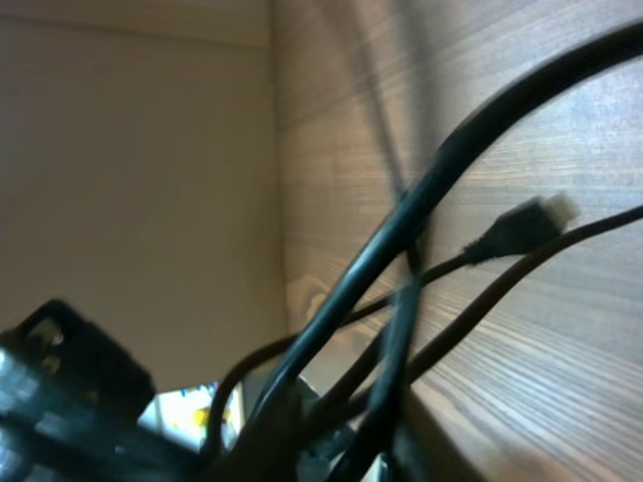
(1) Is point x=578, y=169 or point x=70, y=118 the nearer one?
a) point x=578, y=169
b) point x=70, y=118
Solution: a) point x=578, y=169
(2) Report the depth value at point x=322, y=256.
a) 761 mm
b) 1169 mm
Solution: a) 761 mm
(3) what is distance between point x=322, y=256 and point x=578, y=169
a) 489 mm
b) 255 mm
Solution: a) 489 mm
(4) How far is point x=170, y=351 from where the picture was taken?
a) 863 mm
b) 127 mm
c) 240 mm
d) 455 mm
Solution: a) 863 mm
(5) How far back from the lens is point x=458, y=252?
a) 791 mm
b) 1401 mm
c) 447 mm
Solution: c) 447 mm
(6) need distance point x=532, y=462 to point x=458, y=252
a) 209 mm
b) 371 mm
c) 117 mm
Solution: a) 209 mm
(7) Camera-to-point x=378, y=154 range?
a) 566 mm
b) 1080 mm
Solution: a) 566 mm
